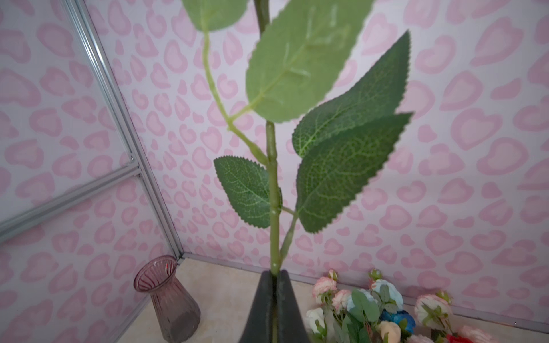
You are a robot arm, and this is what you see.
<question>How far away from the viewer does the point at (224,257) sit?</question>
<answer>769 millimeters</answer>
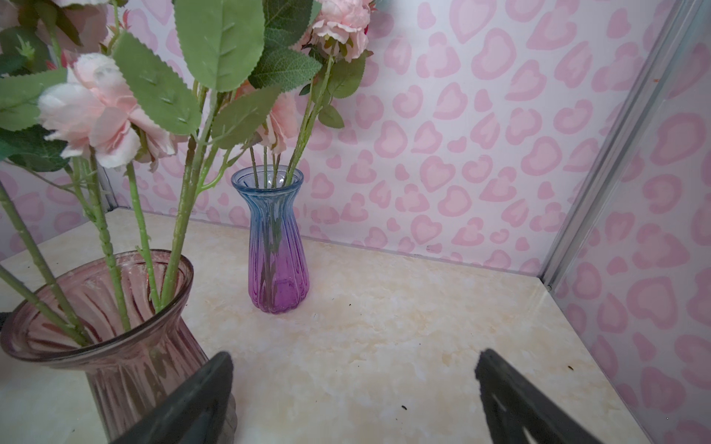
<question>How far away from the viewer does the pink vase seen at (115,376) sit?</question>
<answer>164 millimeters</answer>
